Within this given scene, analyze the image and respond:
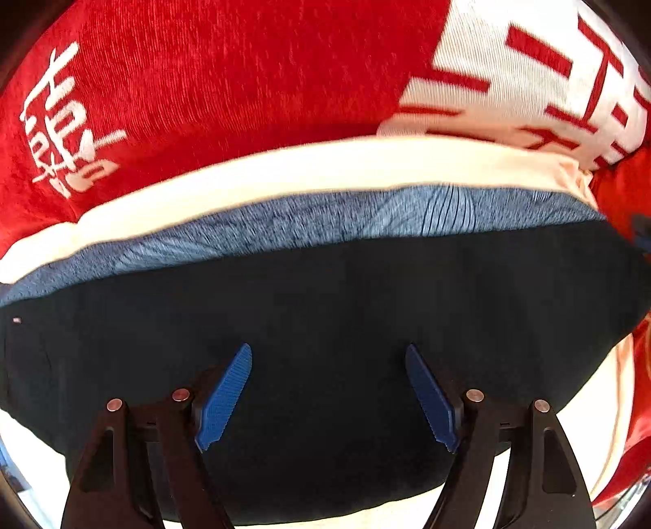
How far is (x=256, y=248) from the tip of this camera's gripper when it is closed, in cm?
6.4

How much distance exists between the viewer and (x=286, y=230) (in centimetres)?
13.0

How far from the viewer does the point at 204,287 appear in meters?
0.130

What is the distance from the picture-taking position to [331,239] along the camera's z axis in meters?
0.135

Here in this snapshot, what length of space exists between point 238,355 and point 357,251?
0.262ft

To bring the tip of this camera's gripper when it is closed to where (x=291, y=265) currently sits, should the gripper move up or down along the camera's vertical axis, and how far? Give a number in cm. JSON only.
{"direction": "up", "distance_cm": 4.1}

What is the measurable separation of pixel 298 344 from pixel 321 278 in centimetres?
3.6

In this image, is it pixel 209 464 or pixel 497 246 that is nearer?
pixel 209 464

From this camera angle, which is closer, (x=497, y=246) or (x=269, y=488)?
(x=269, y=488)

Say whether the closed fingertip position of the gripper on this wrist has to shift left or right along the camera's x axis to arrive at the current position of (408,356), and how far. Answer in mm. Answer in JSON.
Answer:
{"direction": "right", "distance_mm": 37}

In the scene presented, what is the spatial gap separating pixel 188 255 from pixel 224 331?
2.00 inches

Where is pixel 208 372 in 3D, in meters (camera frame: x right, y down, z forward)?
(-0.046, 0.037, 0.084)

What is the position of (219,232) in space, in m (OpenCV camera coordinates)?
(-0.059, -0.024, 0.128)

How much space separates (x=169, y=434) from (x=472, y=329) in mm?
140

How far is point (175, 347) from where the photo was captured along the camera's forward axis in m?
0.119

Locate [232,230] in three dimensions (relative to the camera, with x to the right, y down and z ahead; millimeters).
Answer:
(-52, -25, 128)

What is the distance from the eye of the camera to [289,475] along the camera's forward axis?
3.62 inches

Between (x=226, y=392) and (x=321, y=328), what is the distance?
56 mm

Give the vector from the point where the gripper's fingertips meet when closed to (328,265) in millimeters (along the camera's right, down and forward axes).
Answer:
(0, -40, 2)

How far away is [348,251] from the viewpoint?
13.5 cm

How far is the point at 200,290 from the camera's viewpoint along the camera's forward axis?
12.9 cm

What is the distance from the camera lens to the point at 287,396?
4.32 inches

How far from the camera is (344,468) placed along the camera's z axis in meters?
0.092

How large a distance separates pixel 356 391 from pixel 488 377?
7.1 cm
